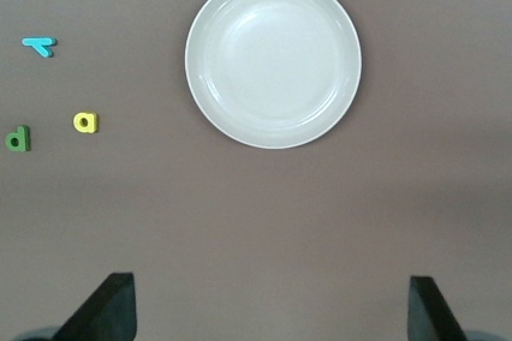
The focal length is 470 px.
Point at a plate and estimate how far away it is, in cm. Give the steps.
Location: (273, 46)
Endpoints: (185, 60), (361, 60)
Size in pixels = 361 − 185 = 176 px
Actual size ≈ 19.8 cm
Depth = focal length × actual size ÷ size in pixels = 470 × 19.8 ÷ 176 = 52.9 cm
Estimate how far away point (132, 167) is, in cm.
57.8
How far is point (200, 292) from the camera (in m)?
0.614
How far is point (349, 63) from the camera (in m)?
0.532
